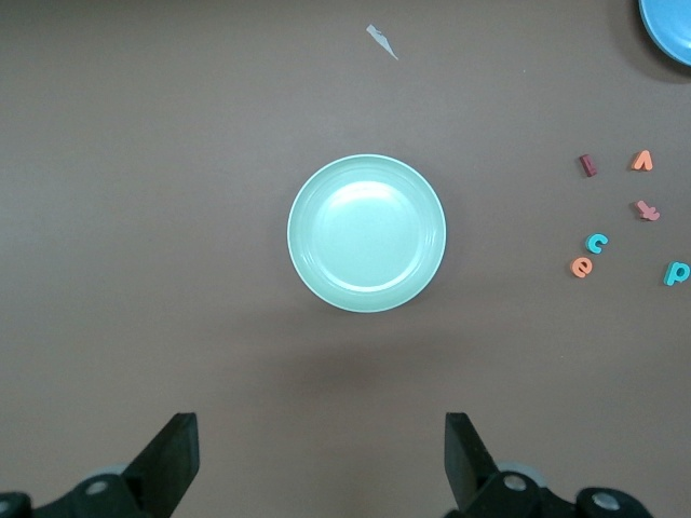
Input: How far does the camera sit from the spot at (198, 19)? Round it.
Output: 52 centimetres
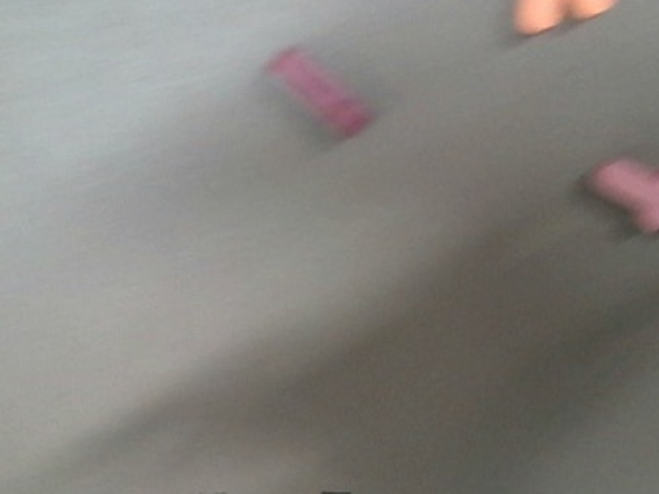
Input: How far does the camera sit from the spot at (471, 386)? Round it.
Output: 22 centimetres
